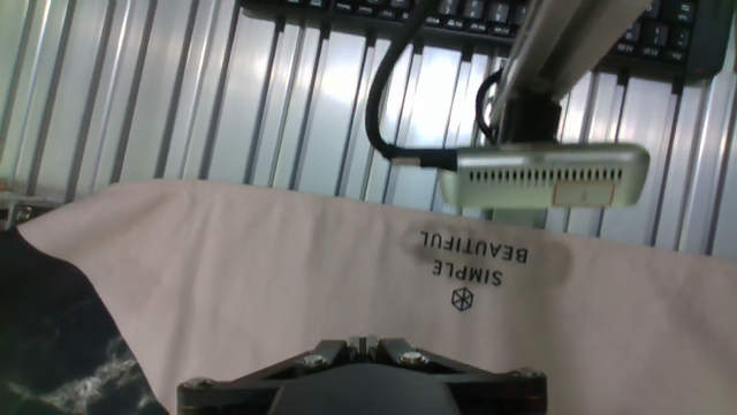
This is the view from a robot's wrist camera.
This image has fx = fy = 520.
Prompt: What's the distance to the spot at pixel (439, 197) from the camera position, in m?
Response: 0.416 metres

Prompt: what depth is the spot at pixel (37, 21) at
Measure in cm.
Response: 47.4 centimetres

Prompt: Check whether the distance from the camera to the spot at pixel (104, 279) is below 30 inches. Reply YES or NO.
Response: YES

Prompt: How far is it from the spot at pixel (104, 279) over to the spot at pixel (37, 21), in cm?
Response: 24.4 centimetres

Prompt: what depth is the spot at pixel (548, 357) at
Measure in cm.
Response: 39.1 centimetres

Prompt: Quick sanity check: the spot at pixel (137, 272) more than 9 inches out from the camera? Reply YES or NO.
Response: YES

